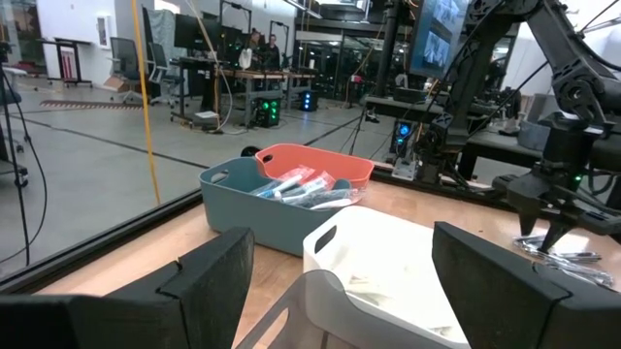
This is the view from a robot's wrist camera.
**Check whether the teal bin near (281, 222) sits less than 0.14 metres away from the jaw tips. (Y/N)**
N

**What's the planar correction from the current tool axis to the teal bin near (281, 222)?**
0.050 metres left / 0.130 metres down

